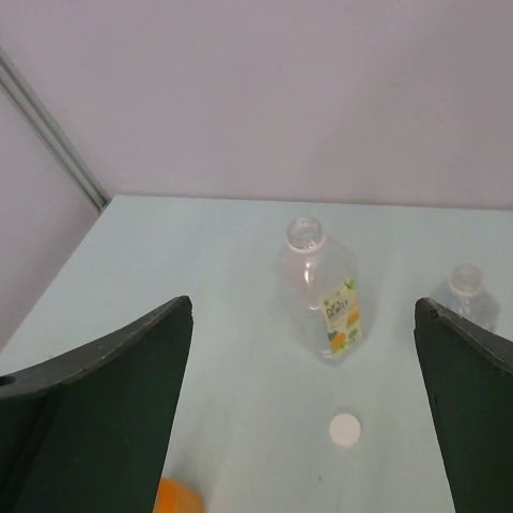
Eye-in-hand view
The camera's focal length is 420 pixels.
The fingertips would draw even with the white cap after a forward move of 7.7 cm.
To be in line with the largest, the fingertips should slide 1.9 cm to the right.
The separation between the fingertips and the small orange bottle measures 38.4 cm.
